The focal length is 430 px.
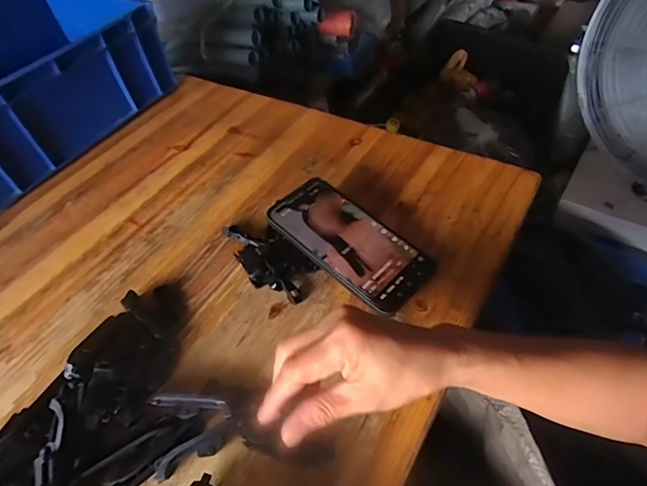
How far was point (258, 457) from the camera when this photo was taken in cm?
32.2

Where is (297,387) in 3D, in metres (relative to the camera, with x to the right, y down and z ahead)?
(-0.015, 0.087, 0.258)

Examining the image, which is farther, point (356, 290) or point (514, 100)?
point (514, 100)

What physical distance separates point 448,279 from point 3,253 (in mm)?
493

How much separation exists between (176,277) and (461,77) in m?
1.146

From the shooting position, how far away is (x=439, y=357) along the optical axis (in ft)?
0.875

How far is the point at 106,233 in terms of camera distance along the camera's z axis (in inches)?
20.10

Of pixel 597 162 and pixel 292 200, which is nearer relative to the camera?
pixel 292 200

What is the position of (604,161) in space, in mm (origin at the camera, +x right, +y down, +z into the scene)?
(550, -160, 802)

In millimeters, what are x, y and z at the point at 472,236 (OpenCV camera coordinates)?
(155, -7, 432)

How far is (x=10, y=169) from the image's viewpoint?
0.555 m

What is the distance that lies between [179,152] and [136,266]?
20.1 centimetres

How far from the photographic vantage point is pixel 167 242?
0.488 metres

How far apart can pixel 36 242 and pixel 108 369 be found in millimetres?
241

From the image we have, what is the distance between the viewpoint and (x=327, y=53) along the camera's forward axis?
3.956ft

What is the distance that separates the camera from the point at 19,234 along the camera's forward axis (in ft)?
1.737

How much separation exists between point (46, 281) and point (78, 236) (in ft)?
0.205

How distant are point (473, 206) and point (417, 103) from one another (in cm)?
79.2

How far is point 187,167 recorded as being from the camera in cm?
57.5

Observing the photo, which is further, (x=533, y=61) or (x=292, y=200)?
(x=533, y=61)

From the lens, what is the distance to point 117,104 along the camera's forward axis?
2.150ft

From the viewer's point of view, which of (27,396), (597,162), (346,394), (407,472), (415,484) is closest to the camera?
(346,394)

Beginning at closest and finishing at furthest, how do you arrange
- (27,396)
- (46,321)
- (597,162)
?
1. (27,396)
2. (46,321)
3. (597,162)
